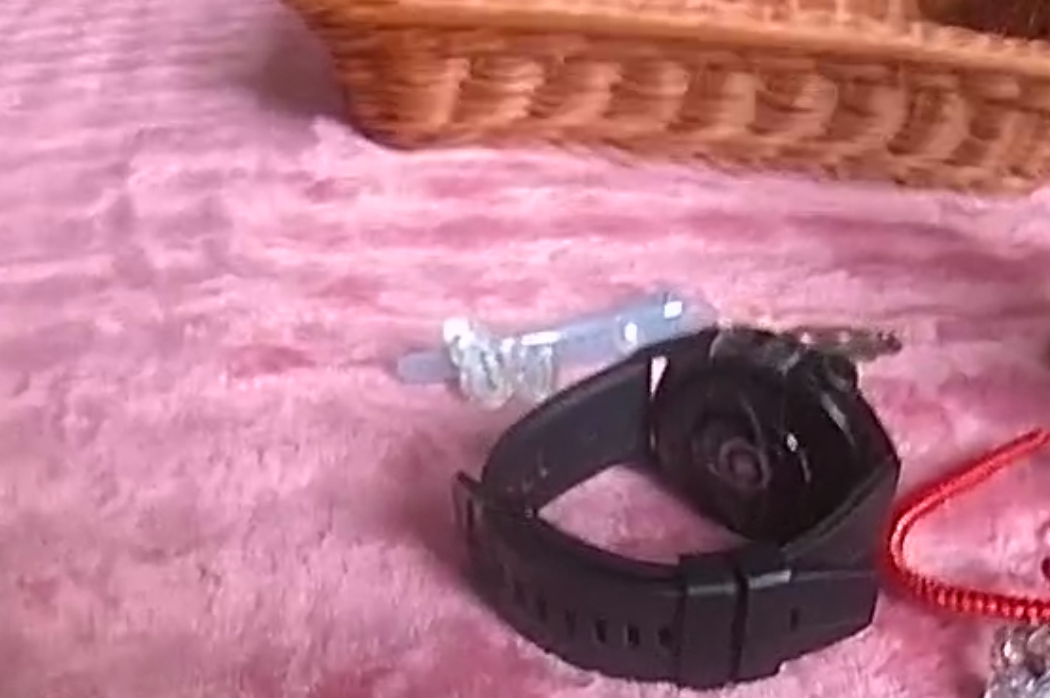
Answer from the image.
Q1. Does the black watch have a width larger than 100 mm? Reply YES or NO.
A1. NO

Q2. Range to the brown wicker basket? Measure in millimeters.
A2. 310

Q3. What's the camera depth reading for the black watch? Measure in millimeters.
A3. 208

